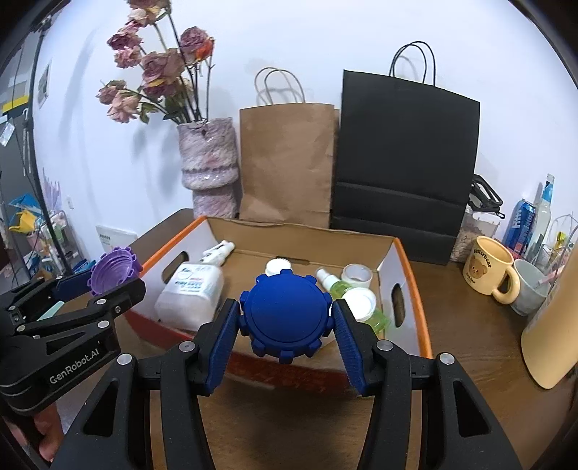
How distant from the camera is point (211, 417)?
0.512 ft

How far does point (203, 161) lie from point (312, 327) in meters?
0.395

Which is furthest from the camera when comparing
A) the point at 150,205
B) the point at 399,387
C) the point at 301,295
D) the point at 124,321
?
the point at 150,205

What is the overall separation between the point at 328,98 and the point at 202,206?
358 millimetres

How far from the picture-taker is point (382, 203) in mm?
349

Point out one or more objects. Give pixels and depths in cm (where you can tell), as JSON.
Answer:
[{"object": "white bottle", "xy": [191, 293], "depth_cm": 22.1}, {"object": "dark blue notched lid", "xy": [285, 314], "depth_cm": 10.9}, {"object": "white cap", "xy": [278, 267]}, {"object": "green spray bottle", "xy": [335, 285], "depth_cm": 28.3}, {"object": "yellow mug", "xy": [487, 272]}, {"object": "grey cup", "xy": [531, 285]}]

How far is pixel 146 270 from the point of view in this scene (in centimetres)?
24.1

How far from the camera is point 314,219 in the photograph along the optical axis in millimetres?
436

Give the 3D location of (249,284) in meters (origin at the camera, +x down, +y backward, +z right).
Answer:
(0.058, -0.323, -0.054)

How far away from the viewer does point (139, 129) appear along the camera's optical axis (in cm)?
52.3

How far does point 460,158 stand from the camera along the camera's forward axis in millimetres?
262

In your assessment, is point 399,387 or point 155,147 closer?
point 399,387

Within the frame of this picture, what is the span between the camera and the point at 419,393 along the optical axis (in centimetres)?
16.4

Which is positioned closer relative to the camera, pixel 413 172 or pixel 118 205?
pixel 413 172

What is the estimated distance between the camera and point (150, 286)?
245mm

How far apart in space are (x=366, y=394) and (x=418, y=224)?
1.188 feet

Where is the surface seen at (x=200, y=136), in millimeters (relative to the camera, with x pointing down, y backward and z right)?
(-209, -369, -164)

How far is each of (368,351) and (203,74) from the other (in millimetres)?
607
